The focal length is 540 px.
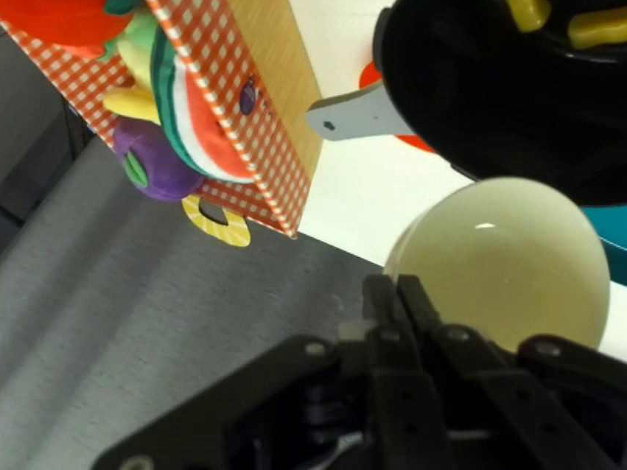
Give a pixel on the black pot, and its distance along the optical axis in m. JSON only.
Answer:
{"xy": [538, 130], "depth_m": 0.239}

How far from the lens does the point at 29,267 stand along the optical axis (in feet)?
4.347

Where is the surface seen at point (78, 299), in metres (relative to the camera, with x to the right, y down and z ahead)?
(-0.556, 0.153, 1.255)

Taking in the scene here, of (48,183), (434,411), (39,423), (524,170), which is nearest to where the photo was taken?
(434,411)

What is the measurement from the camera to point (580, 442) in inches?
3.40

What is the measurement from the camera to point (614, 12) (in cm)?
22.5

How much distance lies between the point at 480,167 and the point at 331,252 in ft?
3.197

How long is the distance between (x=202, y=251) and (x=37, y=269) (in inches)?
16.95

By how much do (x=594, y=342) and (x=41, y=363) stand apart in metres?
1.246

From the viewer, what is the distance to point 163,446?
9.0 centimetres

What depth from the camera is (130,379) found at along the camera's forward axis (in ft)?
3.715

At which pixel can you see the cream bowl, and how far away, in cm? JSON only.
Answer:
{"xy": [508, 262], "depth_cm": 18.9}

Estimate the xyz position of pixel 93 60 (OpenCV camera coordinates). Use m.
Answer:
(-0.171, -0.136, 0.413)

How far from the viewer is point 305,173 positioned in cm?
40.0

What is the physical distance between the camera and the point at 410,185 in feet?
1.510

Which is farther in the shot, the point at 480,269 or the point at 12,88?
the point at 12,88

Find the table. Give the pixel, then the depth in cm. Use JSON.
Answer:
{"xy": [350, 203], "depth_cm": 54.9}

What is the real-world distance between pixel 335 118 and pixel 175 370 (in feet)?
3.171

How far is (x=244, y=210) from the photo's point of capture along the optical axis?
16.91 inches

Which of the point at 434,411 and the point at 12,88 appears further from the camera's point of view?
the point at 12,88
